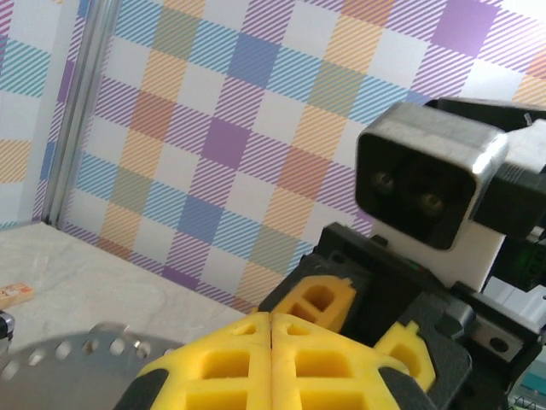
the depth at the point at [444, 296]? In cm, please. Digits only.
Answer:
12.8
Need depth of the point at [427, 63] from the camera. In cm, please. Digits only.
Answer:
62.0
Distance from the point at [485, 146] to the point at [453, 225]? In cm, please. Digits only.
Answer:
2.9
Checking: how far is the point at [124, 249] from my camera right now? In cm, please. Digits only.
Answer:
78.4
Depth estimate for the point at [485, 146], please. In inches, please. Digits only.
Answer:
3.8
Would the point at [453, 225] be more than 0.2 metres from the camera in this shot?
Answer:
nope
